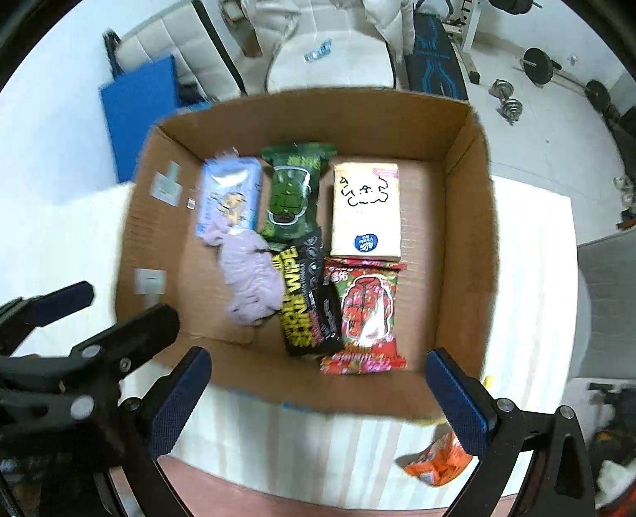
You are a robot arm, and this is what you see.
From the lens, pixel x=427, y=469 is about 21.1 cm away.
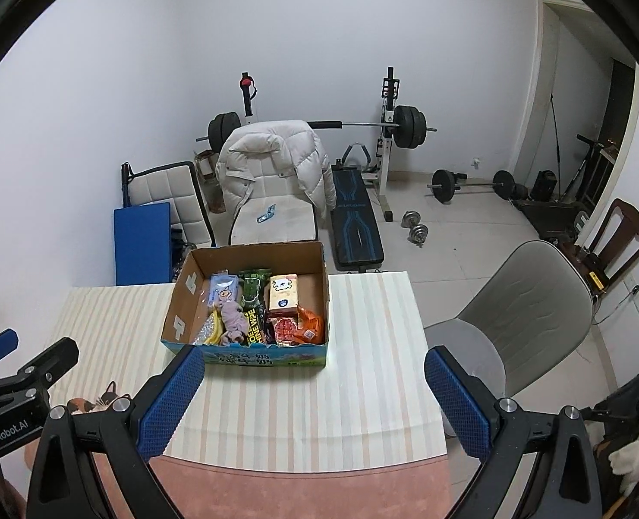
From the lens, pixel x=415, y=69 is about 158.9 cm away.
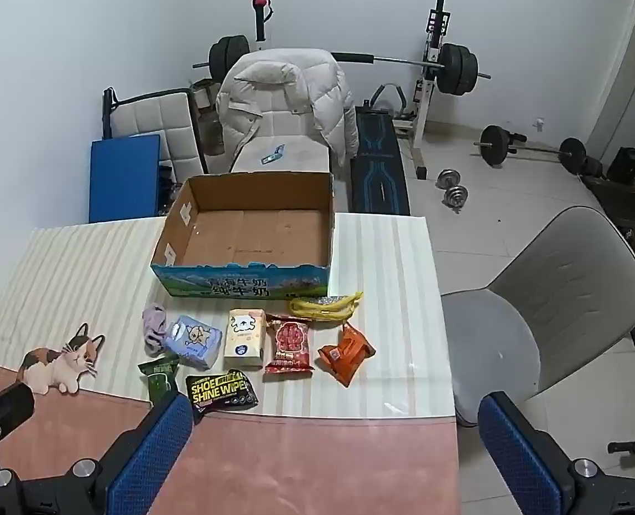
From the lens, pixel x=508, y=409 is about 9.5 cm away.
